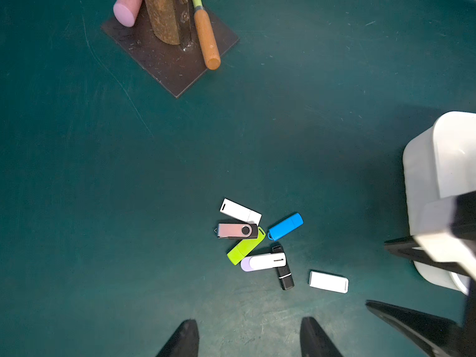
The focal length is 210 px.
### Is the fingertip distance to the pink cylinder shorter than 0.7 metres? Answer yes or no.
yes

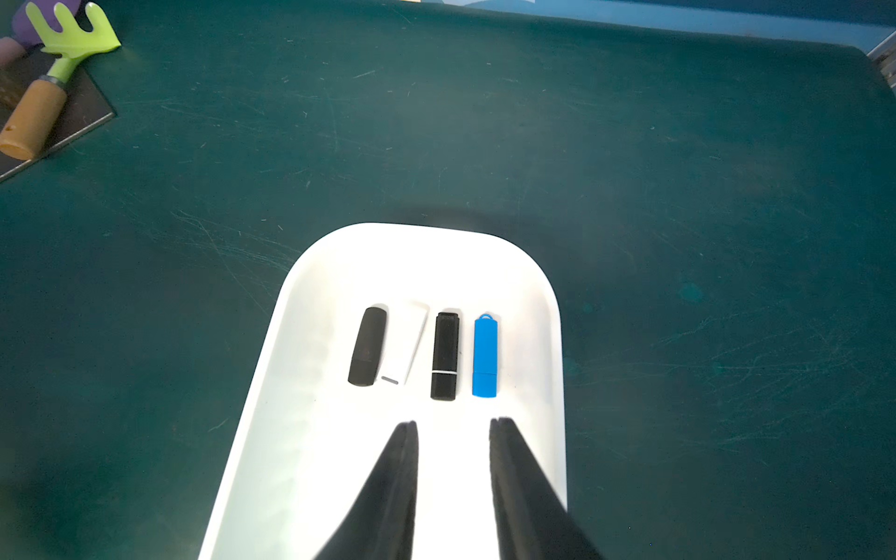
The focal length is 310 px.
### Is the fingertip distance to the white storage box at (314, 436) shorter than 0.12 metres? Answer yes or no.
no

